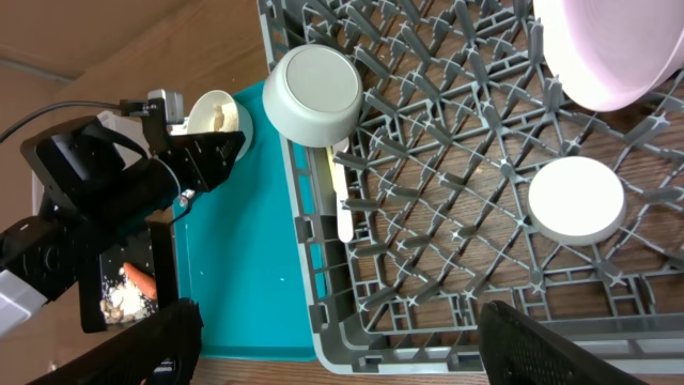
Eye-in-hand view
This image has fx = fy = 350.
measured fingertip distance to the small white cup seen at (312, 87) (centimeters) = 31.3
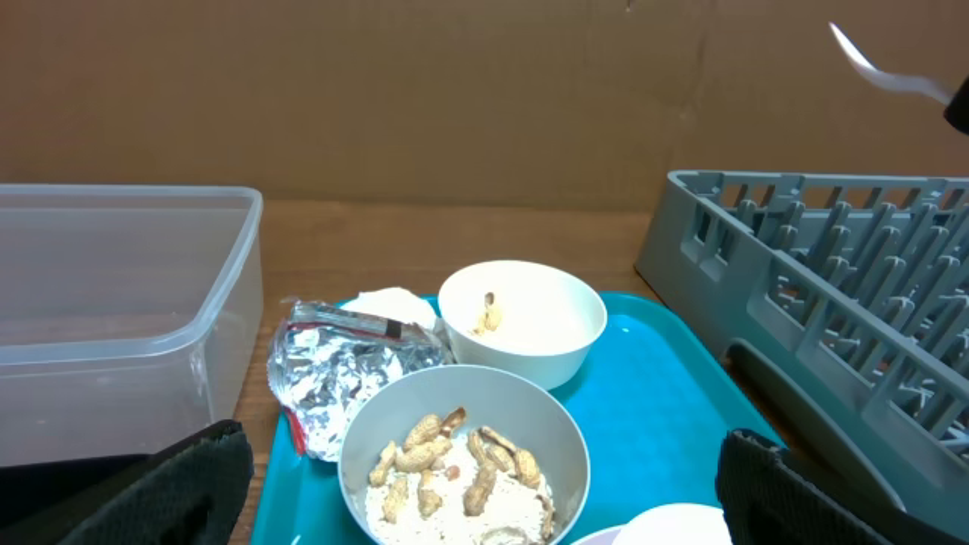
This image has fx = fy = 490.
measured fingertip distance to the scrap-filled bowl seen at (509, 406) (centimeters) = 19.4
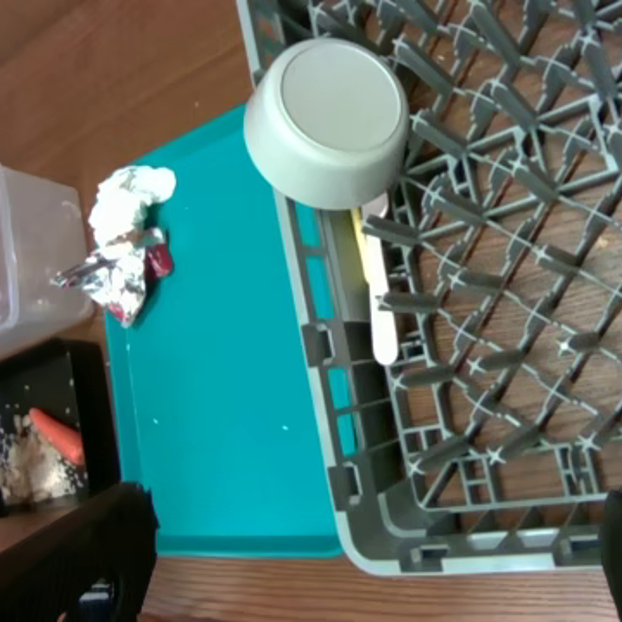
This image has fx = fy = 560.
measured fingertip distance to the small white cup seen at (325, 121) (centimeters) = 30.8
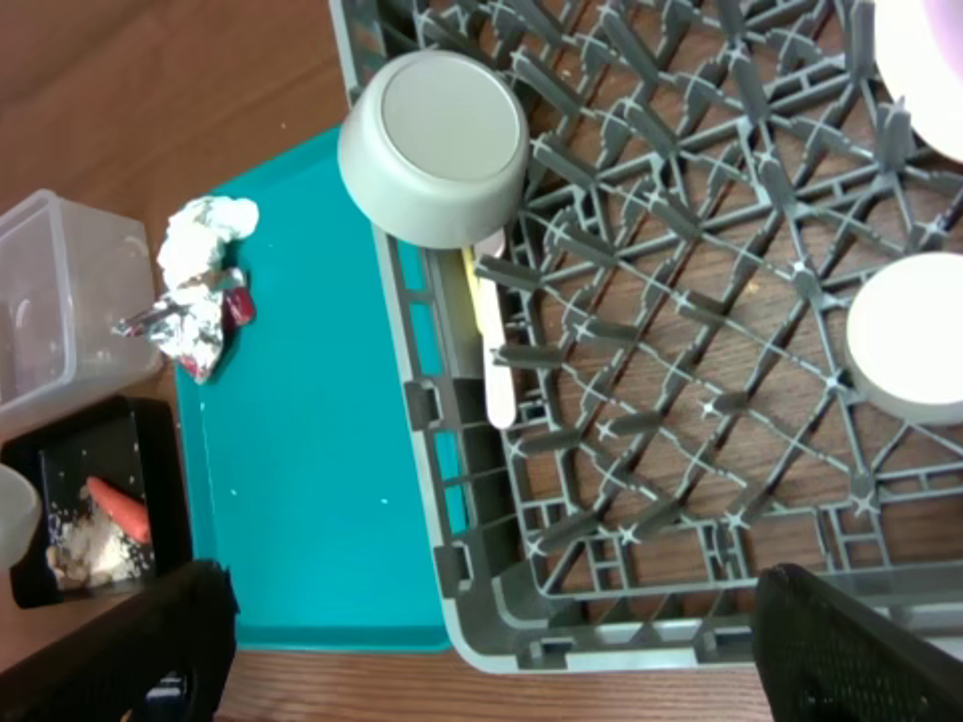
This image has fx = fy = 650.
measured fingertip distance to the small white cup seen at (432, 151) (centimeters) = 30.6
